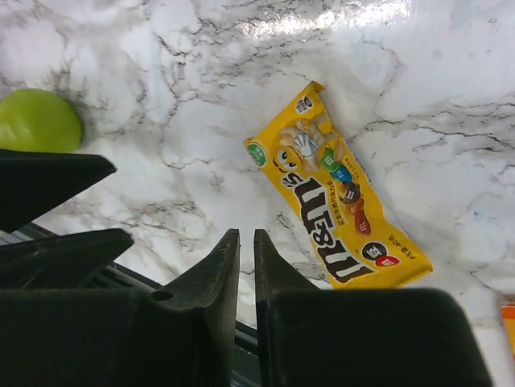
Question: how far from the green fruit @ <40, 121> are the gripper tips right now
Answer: 244 mm.

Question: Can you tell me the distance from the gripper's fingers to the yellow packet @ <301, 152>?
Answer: 58 mm.

